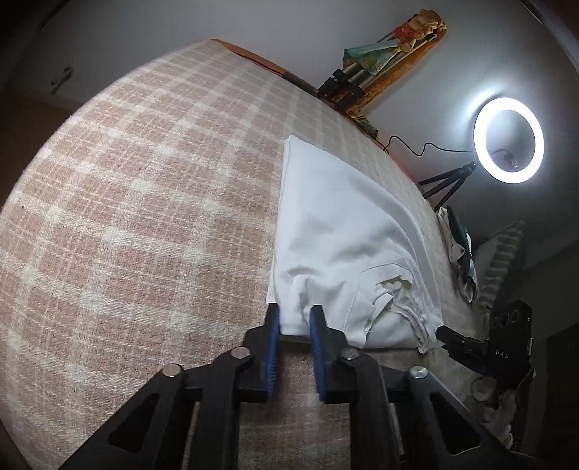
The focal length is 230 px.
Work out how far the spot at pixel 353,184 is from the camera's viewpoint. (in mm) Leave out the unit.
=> 219
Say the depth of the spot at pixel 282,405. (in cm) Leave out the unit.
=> 10.9
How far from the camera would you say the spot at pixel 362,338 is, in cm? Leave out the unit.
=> 14.3
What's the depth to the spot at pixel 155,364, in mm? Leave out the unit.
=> 84
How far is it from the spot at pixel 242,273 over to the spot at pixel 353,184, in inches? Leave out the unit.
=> 5.7
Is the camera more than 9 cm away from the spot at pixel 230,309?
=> Yes
